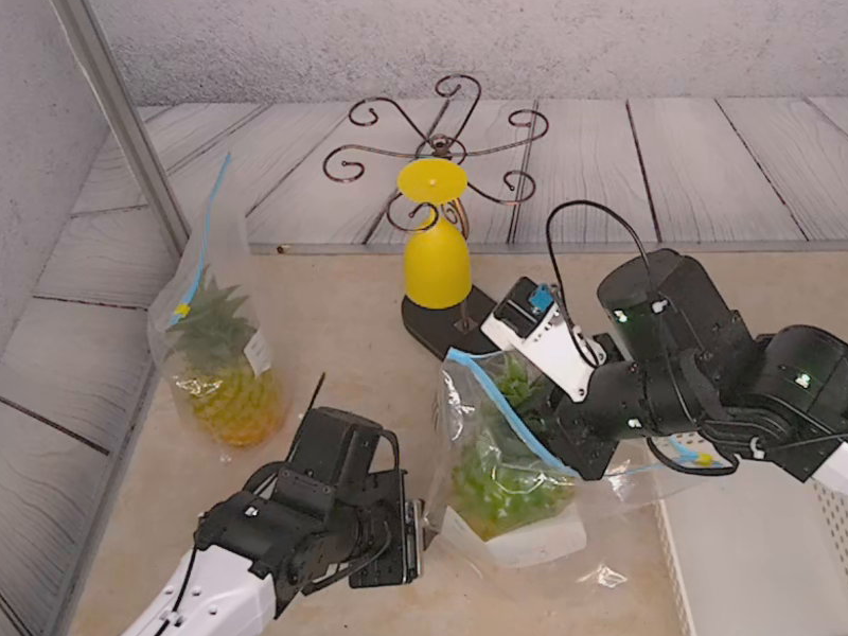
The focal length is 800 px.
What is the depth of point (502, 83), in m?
1.06
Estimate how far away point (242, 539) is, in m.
0.57
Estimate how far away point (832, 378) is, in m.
0.47
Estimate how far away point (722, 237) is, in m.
1.27
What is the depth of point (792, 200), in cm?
122.0
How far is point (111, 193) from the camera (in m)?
1.10
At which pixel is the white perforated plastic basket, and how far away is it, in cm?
(763, 575), 87.8 cm
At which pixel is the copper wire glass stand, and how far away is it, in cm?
(444, 319), 111.8 cm
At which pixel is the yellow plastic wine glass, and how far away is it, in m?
(437, 255), 0.897 m
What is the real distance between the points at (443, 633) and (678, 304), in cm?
54.8
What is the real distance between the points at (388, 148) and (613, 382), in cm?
45.3
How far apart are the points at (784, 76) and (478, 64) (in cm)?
40.5
